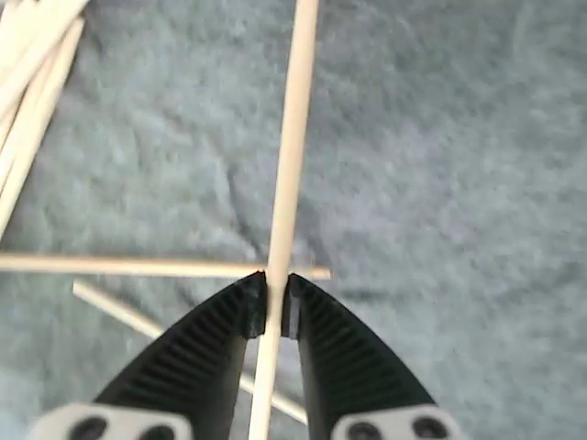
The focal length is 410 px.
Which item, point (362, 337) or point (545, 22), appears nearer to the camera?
point (362, 337)

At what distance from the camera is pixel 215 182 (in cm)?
16.7

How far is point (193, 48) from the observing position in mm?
147

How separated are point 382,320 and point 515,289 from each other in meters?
0.06

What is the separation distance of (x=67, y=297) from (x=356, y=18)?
0.568 feet

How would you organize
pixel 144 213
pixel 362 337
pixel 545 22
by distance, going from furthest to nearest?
pixel 144 213 → pixel 545 22 → pixel 362 337

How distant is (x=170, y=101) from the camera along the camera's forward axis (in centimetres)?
15.5

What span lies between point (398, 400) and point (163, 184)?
125mm

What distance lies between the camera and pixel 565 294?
18.5cm

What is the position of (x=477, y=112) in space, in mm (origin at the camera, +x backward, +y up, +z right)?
(-154, 40, 65)

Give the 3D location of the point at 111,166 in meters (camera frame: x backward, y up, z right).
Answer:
(-0.167, 0.022, -0.077)

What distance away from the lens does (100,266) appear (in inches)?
7.31

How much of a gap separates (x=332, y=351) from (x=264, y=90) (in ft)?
0.32

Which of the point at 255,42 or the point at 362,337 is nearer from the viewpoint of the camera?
the point at 362,337

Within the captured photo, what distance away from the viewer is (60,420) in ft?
0.23

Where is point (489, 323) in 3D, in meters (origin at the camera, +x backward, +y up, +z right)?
(-0.192, -0.047, 0.086)

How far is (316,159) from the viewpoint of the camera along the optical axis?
0.16 metres

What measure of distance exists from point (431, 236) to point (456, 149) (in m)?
0.04

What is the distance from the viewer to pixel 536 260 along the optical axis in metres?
0.18

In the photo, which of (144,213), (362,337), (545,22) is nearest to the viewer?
(362,337)

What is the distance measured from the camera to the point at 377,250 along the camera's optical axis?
178mm

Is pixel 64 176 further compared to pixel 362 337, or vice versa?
pixel 64 176

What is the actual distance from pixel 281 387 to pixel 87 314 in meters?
0.10
